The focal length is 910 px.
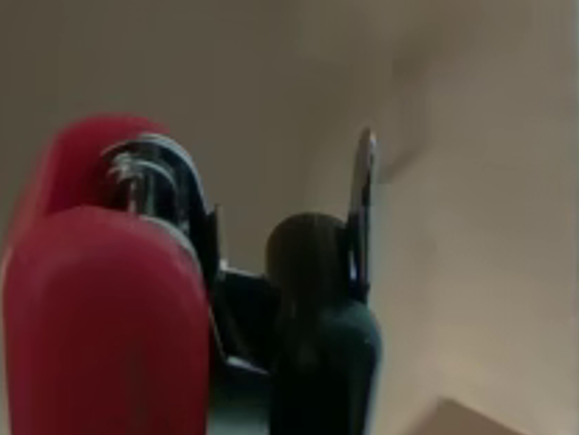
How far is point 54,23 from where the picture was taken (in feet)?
0.754

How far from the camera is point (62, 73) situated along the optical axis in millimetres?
237

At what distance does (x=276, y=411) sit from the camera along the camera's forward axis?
0.075m

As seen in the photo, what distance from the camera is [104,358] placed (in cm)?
6.5

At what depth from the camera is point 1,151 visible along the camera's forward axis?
0.233m

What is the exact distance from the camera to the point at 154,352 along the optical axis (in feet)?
0.216

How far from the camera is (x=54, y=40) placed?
23.1cm

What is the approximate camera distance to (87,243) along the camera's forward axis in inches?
2.47
